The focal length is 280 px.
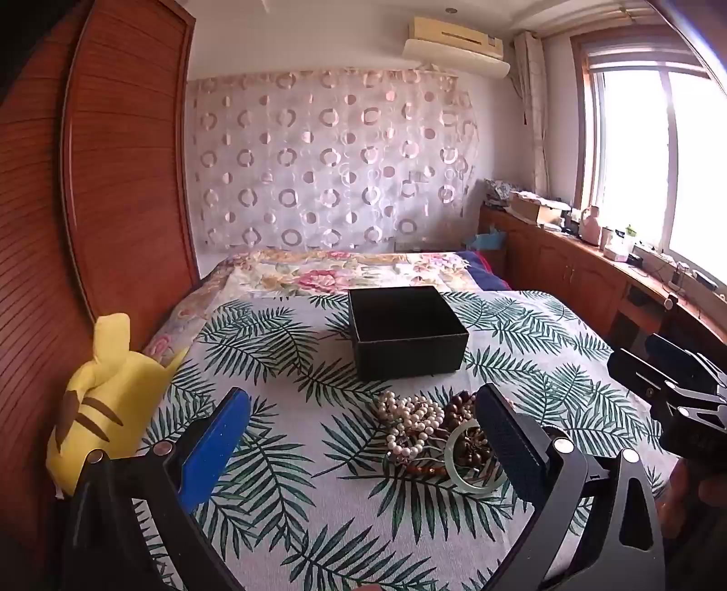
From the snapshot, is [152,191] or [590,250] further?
[590,250]

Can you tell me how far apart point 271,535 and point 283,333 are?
28.2cm

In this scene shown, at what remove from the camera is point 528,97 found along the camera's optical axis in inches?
56.71

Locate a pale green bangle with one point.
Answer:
(473, 482)

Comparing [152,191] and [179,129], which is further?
[179,129]

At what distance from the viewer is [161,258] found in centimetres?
91.7

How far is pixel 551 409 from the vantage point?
259 mm

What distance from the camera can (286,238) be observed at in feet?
6.958

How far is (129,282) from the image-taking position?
70.6 centimetres

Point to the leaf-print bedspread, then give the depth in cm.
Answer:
(296, 500), 18.5 cm

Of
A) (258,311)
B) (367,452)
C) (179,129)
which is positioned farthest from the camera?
(179,129)

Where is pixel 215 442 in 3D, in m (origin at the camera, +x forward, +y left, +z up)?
(0.075, 0.049, -0.044)

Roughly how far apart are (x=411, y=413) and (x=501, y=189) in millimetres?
2255

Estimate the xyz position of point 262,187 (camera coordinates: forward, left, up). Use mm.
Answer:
(1897, 768, 934)

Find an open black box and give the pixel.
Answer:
(407, 332)

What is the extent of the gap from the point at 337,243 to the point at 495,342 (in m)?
1.952

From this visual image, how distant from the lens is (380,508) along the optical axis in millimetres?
183

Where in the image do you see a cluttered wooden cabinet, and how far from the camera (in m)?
(590, 273), 1.106 m

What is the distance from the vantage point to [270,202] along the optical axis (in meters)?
1.965

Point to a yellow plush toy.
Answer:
(100,400)

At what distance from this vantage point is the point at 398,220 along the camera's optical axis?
2.166 meters

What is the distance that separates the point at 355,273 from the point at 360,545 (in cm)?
124.2

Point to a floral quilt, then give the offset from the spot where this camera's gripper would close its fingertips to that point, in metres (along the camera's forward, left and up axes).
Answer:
(341, 273), offset (1.210, 0.103, 0.210)
